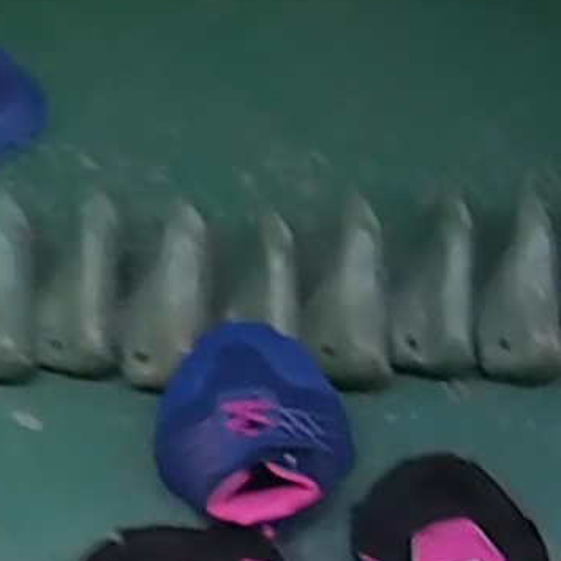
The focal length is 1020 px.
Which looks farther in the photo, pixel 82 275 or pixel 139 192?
pixel 139 192

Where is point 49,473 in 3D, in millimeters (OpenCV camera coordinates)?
(-178, 150, 794)

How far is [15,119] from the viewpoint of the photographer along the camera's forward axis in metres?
0.898

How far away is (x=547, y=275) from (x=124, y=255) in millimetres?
353

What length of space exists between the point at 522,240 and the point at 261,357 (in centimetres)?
23.5

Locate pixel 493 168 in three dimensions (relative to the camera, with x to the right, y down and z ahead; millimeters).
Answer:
(195, -102, 934)

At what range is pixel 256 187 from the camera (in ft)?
2.990

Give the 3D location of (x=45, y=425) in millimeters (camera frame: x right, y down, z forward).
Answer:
(-184, 114, 807)

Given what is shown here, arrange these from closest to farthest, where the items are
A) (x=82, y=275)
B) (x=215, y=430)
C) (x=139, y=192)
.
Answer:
(x=215, y=430) < (x=82, y=275) < (x=139, y=192)

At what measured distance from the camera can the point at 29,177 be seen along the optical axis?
935 millimetres

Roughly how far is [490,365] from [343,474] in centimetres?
14.7

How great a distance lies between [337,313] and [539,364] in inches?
6.50

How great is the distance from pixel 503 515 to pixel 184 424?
240mm

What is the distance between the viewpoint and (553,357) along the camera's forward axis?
79.2 centimetres

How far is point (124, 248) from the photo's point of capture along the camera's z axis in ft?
2.896

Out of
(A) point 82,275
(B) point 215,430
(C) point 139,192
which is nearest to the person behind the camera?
(B) point 215,430

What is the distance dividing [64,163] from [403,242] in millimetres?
327

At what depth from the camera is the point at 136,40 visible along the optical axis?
110.3 cm

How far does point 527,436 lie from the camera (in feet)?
2.542

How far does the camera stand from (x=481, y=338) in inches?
31.55

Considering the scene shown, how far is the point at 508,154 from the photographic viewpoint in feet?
3.069

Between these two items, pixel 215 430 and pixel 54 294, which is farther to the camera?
pixel 54 294
